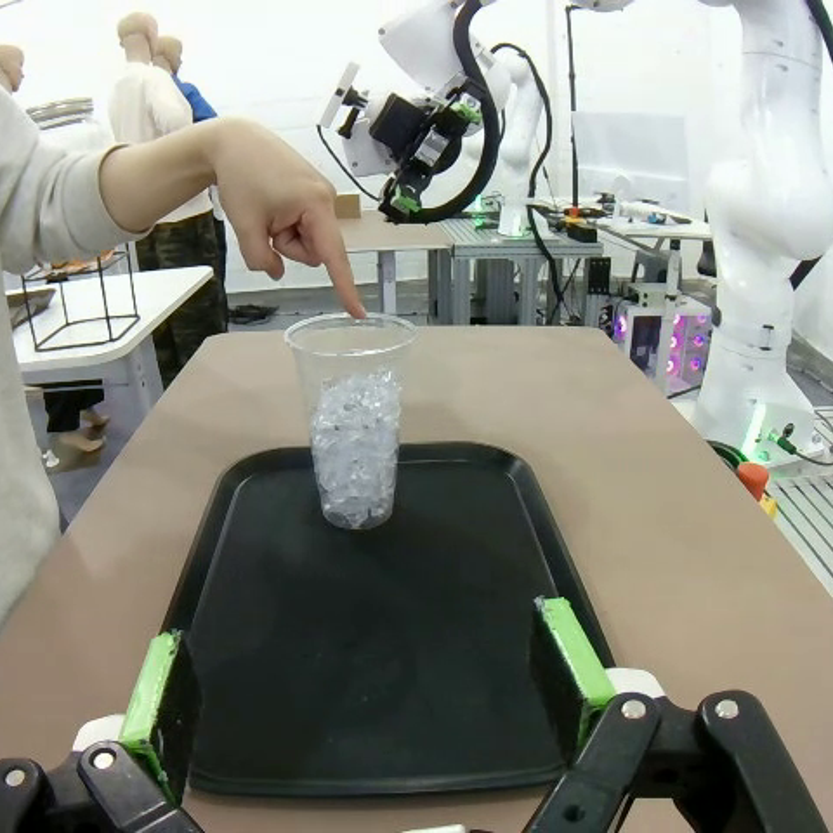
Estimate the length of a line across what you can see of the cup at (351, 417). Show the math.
True size ≈ 15.7 cm
Edges: (351, 318), (351, 528)
Size in the image = 528 − 318 = 210 px
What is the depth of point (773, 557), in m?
0.413
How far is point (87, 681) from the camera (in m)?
0.342
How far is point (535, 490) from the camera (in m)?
0.485
